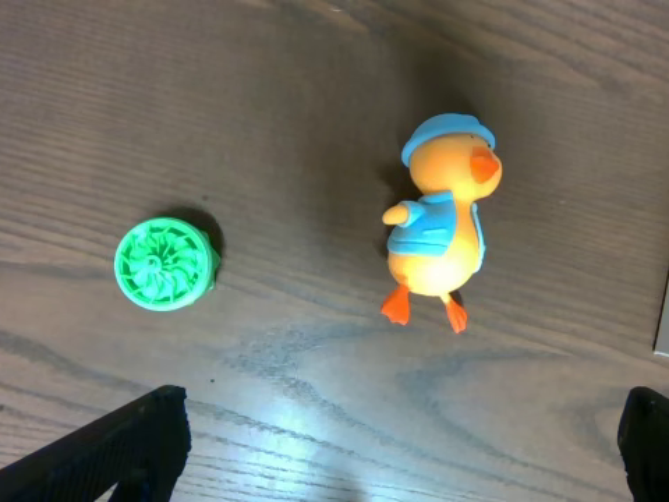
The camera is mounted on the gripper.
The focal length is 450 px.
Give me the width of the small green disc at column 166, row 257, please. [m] Around 0.053 metres, I'd say.
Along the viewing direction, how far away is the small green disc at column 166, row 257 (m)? 0.250 metres from the camera.
